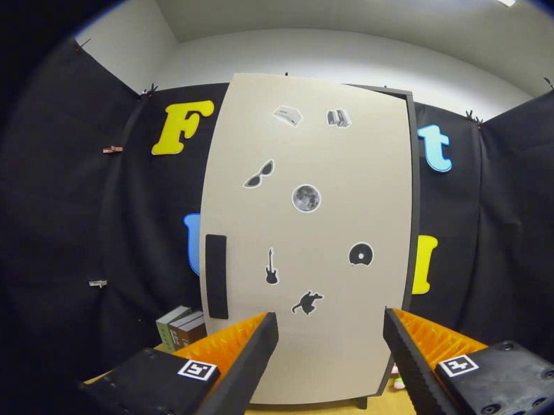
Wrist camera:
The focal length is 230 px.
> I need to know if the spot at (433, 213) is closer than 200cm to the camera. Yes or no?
Yes
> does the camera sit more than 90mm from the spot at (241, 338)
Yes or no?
Yes
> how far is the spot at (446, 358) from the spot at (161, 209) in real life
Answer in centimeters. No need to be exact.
115cm
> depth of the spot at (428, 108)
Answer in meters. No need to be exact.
1.07m
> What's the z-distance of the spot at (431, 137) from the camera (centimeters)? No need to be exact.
103cm
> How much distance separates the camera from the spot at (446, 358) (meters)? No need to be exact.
0.06m
